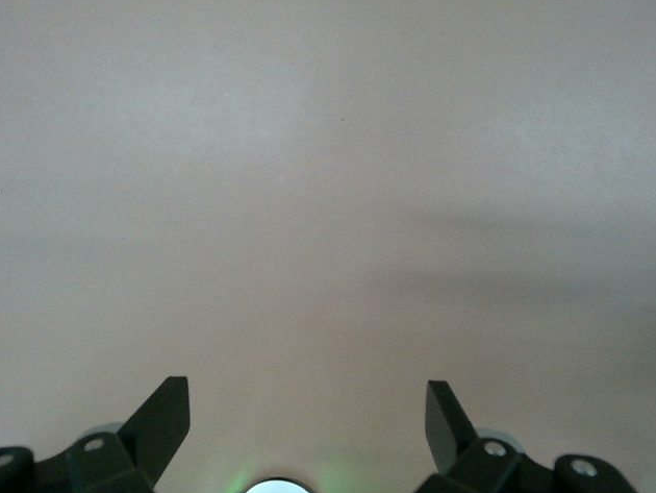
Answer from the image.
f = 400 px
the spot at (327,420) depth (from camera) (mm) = 657
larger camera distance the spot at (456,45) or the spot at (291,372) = spot at (291,372)
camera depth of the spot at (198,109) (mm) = 573
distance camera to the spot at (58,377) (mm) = 664
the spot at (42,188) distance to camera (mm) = 604
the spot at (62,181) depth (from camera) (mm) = 600
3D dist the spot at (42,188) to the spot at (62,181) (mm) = 35
